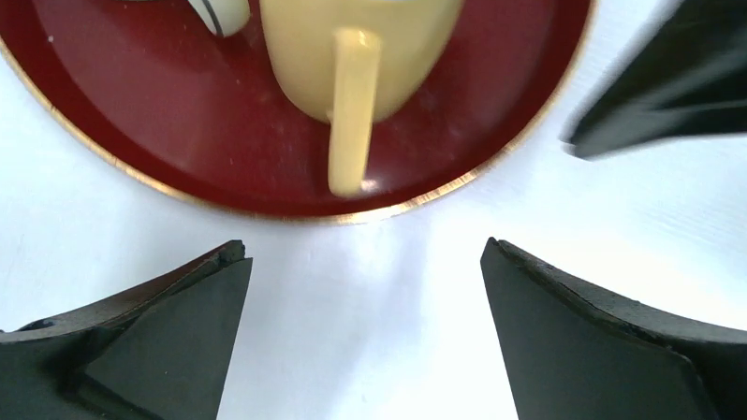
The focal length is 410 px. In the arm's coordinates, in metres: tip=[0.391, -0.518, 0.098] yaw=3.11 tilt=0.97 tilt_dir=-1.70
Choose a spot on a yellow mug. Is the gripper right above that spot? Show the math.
Yellow mug: pixel (358, 24)
Where the gripper would land: (355, 244)
Offset right in the image ≈ -0.008 m
Offset up in the image ≈ 0.068 m
Image right, in the arm's axes = (cos(yaw), sin(yaw)) = (cos(3.11), sin(3.11)) = (-1.000, 0.032)
Image up, in the arm's axes = (-sin(yaw), cos(yaw)) = (-0.032, -1.000)
Move = offset right × image right + offset up × image up = -0.008 × (-1.000, 0.032) + 0.068 × (-0.032, -1.000) = (0.006, -0.068) m
Target = tip + move = (0.391, -0.518) + (0.006, -0.068) = (0.397, -0.586) m
Distance to move = √(0.006² + (-0.068)²) = 0.068 m
Lined up (within 0.02 m)? 0.068 ≥ 0.02, so no
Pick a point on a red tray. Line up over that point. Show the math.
Red tray: pixel (160, 92)
Where the gripper would land: (355, 244)
Offset right in the image ≈ -0.098 m
Offset up in the image ≈ 0.075 m
Image right, in the arm's axes = (cos(yaw), sin(yaw)) = (cos(3.11), sin(3.11)) = (-1.000, 0.032)
Image up, in the arm's axes = (-sin(yaw), cos(yaw)) = (-0.032, -1.000)
Move = offset right × image right + offset up × image up = -0.098 × (-1.000, 0.032) + 0.075 × (-0.032, -1.000) = (0.096, -0.078) m
Target = tip + move = (0.391, -0.518) + (0.096, -0.078) = (0.487, -0.596) m
Distance to move = √(0.096² + (-0.078)²) = 0.124 m
Lined up before moving (within 0.02 m)? 0.124 ≥ 0.02, so no
